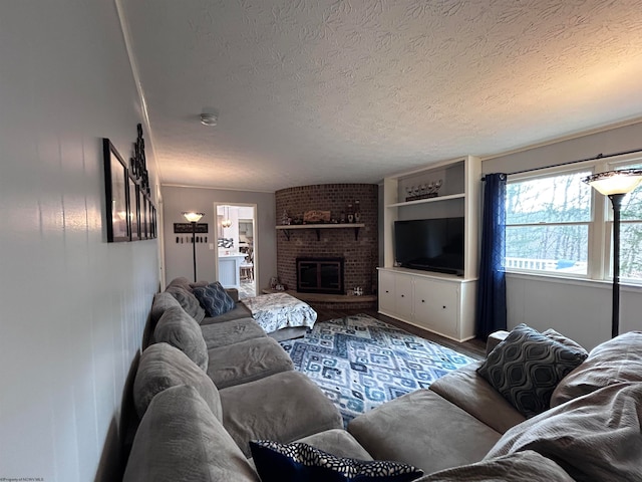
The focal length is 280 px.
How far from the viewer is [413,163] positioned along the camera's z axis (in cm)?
402

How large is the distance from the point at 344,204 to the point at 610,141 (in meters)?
3.66

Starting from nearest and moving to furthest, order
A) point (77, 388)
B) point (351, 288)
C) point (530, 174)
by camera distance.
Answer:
point (77, 388), point (530, 174), point (351, 288)

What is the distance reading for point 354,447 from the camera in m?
1.23

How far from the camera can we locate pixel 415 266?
4.56m

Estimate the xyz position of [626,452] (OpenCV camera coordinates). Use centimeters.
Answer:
(72, 50, 66)

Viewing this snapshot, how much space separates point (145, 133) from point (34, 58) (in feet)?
7.44

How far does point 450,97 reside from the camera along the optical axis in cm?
208

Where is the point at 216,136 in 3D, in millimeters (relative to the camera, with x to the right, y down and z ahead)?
(-1029, -1029, 2766)

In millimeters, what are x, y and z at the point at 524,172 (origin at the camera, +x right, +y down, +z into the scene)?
(2414, -817, 3348)

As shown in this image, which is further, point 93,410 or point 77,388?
point 93,410

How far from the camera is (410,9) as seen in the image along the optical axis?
1.27 meters

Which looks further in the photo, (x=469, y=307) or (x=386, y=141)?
(x=469, y=307)

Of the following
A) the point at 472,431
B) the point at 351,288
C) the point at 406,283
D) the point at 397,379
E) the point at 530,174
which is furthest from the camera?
the point at 351,288

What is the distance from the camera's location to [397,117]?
7.95ft

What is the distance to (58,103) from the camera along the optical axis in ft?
1.97

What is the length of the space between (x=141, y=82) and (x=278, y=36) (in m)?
1.02

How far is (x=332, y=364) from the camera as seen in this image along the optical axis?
299 cm

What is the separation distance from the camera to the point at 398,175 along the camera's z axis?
4.71 metres

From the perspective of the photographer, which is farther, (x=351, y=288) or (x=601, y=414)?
(x=351, y=288)

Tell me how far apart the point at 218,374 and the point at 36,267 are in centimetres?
169

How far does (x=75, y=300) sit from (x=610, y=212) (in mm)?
3992

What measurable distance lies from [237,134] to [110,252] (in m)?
2.01
